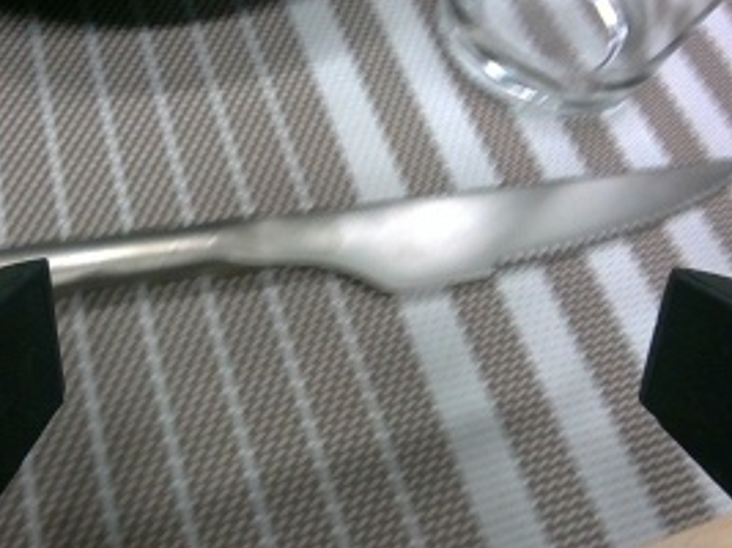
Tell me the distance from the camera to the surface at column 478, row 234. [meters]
0.133
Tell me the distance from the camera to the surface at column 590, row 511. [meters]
0.119
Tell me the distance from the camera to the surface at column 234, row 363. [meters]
0.116
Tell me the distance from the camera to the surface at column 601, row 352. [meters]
0.132
